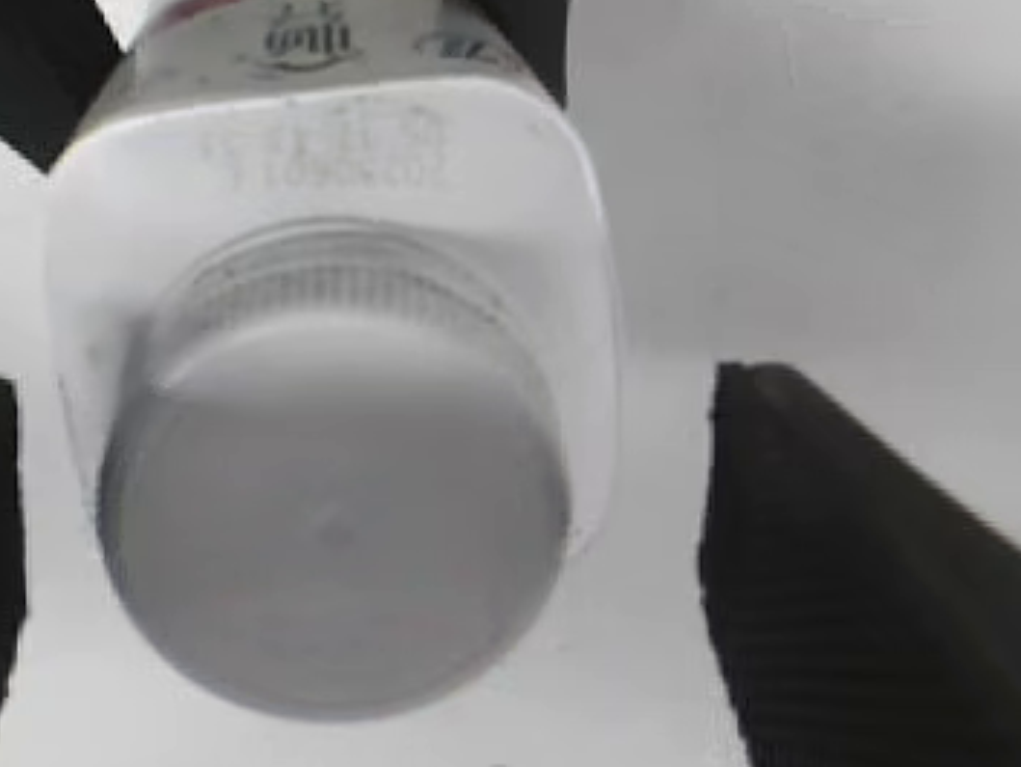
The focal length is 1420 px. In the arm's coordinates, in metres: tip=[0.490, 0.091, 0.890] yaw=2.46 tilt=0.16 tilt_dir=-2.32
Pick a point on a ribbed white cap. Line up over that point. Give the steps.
Ribbed white cap: pixel (328, 539)
Spot straight below the gripper: (371, 480)
Error right in the image: about -0.004 m
Error up in the image: about -0.001 m
Image right, in the arm's axes = (cos(yaw), sin(yaw)) = (cos(2.46), sin(2.46)) = (-0.777, 0.630)
Image up, in the arm's axes = (-sin(yaw), cos(yaw)) = (-0.630, -0.777)
Move = error right * image right + error up * image up = -0.004 * (-0.777, 0.630) + (-0.001) * (-0.630, -0.777) = (0.004, -0.002) m
Goal = tip + move = (0.490, 0.091) + (0.004, -0.002) = (0.494, 0.089) m
Distance to move = sqrt(0.004^2 + (-0.002)^2) = 0.004 m
Lined up before the move (within 0.02 m)? 0.004 < 0.02, so yes
